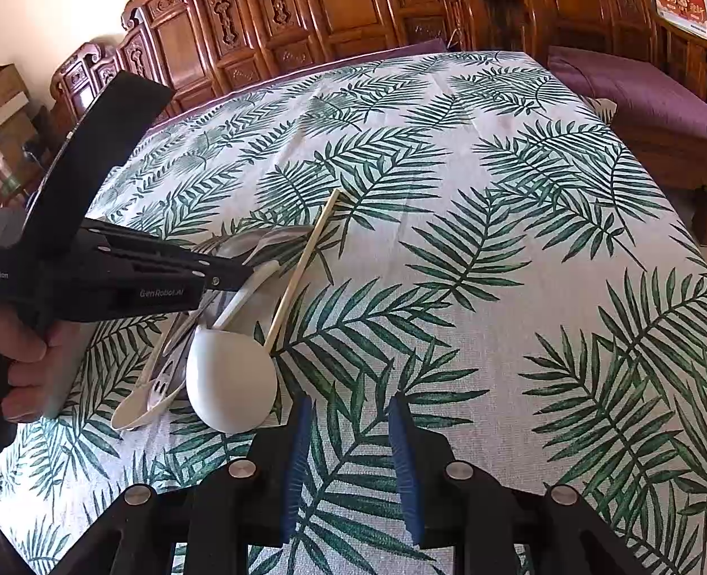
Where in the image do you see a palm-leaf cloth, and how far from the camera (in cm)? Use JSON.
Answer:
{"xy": [494, 253], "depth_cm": 20.2}

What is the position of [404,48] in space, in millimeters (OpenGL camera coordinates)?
(167, 792, -946)

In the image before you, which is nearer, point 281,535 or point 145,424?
point 281,535

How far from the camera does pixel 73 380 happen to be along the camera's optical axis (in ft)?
0.753

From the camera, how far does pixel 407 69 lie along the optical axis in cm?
47.2

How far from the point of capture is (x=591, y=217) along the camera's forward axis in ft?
0.662

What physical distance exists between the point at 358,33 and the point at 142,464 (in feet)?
4.263

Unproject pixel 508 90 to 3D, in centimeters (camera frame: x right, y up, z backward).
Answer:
(19.3, 25.1, -35.7)

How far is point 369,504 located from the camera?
13.1 cm

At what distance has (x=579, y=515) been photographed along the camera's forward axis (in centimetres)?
5.3

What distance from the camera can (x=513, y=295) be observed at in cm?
18.1

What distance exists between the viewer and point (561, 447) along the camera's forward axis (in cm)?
12.4

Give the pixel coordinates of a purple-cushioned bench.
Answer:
[647, 100]

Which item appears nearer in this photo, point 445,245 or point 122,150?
point 122,150

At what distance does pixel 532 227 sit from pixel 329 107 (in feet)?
1.084

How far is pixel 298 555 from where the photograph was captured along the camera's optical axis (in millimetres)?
121

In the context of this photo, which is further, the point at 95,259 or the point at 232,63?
the point at 232,63

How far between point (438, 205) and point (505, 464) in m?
0.177

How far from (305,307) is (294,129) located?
0.281 m
